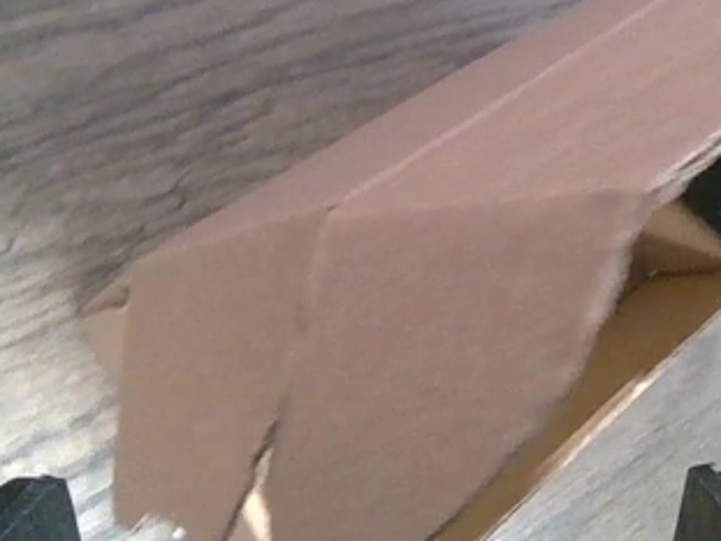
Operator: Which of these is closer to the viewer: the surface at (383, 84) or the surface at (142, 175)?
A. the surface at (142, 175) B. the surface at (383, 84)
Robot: A
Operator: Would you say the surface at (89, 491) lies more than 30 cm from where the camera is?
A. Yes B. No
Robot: B
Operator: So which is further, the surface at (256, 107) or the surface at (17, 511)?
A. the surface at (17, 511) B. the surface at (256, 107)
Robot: B
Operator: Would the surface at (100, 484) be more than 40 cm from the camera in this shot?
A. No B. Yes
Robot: A
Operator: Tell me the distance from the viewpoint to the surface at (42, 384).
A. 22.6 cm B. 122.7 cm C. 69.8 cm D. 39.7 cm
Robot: A
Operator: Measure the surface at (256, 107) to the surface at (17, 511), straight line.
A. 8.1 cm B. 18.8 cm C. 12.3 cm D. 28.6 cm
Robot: B
